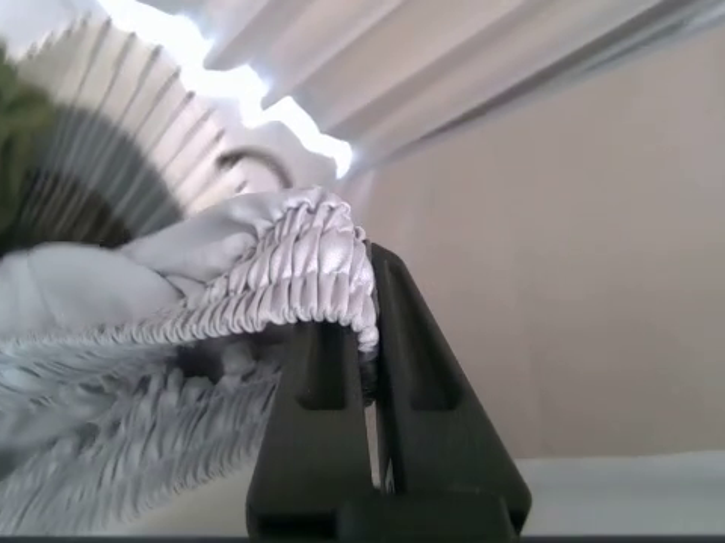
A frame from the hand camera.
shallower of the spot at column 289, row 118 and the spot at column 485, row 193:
The spot at column 485, row 193.
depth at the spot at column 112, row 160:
734mm.
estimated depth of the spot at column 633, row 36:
1085mm.
